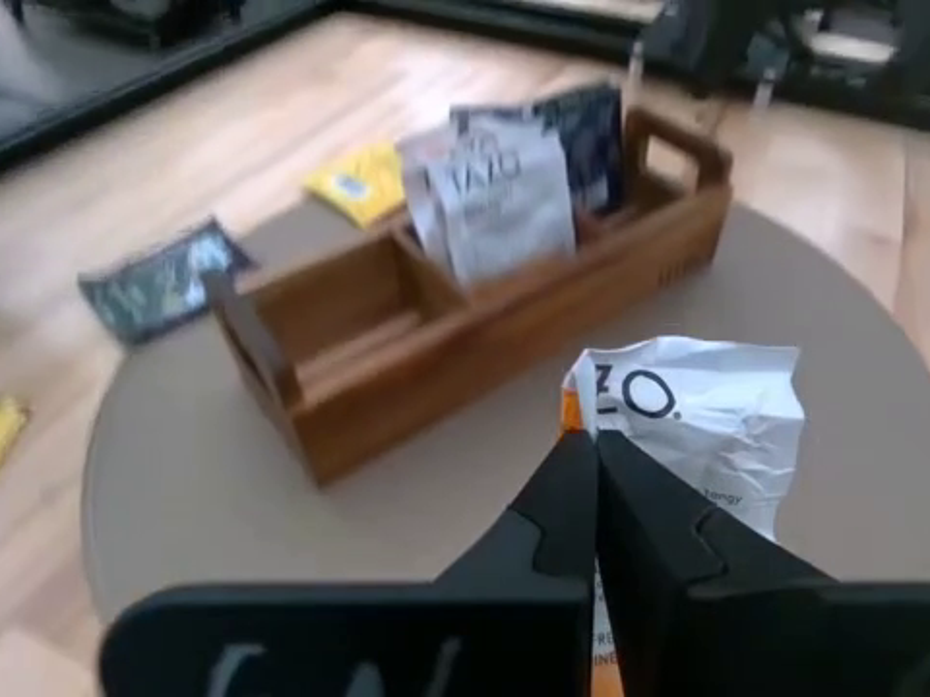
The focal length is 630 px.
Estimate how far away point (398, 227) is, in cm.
28.1
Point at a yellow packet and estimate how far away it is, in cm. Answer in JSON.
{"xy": [359, 182], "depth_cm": 38.6}
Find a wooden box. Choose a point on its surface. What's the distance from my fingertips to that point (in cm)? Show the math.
Where the fingertips would meet: at (596, 464), depth ≈ 11.0 cm
Wooden box: at (336, 339), depth ≈ 28.8 cm
Ahead = object depth - fingertip depth = 28.8 - 11.0 = 17.8 cm
Right of the fingertips ≈ -10.3 cm
Down from the fingertips ≈ -2.6 cm
Straight-line distance = √(ahead² + right² + down²) = √(17.8² + (-10.3)² + (-2.6)²) = 20.7 cm
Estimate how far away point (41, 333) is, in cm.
29.8
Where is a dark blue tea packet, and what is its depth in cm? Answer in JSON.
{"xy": [148, 297], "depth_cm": 31.0}
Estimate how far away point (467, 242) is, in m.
0.274
